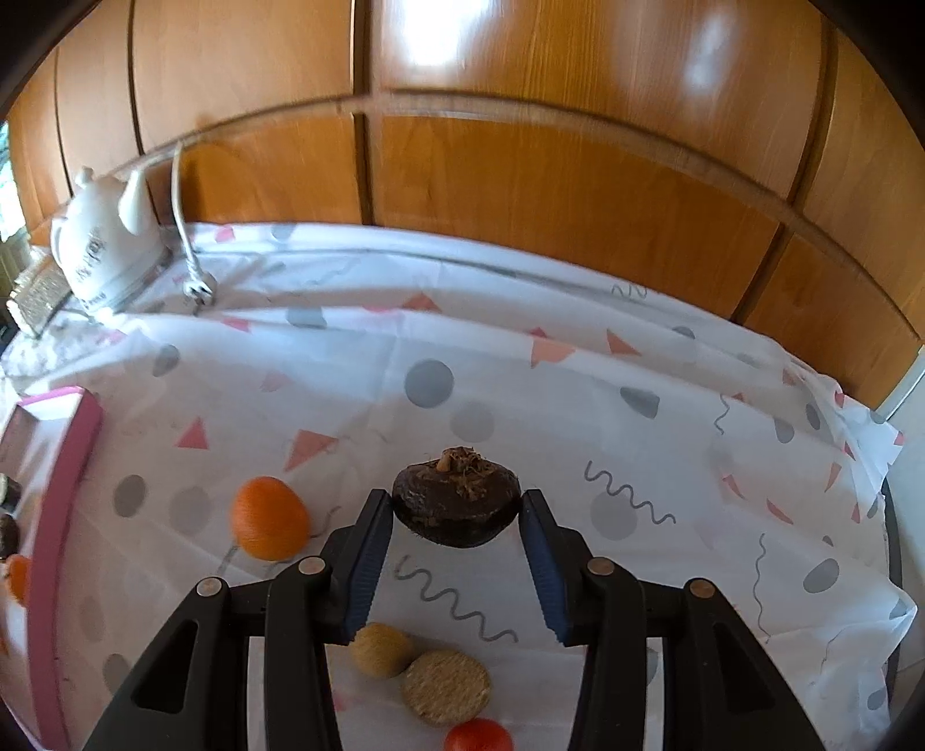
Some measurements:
Operator: Would a 0.015 metres gap between the fingers be too small for the dark brown fruit seen at (457, 499)?
Robot: Yes
Operator: Left or right: which way does the dark brown fruit seen at (457, 499) travel to reach the orange seen at (271, 528) in this shot?
Robot: left
Operator: Say whether the dark brown fruit seen at (457, 499) appears up or down from the cloth seen at (348, 353) in the image.
Robot: down
